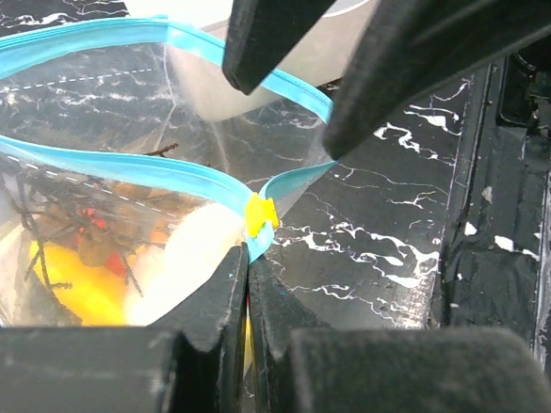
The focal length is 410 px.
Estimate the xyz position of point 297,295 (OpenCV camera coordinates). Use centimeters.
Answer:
(1.7, 7.4, 33.7)

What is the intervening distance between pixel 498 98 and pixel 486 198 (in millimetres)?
124

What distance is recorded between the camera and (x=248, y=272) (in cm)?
12.5

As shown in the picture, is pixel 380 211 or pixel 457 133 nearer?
pixel 380 211

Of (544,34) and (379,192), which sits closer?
(544,34)

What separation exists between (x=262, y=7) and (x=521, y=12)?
0.075 meters

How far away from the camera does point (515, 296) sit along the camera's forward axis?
335 millimetres

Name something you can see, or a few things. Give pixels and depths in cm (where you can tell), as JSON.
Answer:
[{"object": "teal zipper", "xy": [96, 167]}, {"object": "yellow slider", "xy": [262, 214], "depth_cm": 13.7}]

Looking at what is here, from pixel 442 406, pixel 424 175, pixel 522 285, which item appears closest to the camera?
pixel 442 406

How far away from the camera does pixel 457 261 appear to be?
0.350 m

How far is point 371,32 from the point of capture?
104 millimetres

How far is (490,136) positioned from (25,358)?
452mm

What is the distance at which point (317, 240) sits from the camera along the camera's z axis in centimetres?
36.0

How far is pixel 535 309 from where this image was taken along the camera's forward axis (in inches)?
12.95

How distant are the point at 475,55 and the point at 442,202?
0.894 feet

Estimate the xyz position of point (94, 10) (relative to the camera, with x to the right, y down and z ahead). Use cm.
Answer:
(-24.0, -26.0, 52.6)

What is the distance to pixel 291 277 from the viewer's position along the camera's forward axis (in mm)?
344

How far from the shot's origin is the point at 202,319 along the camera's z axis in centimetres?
8.4
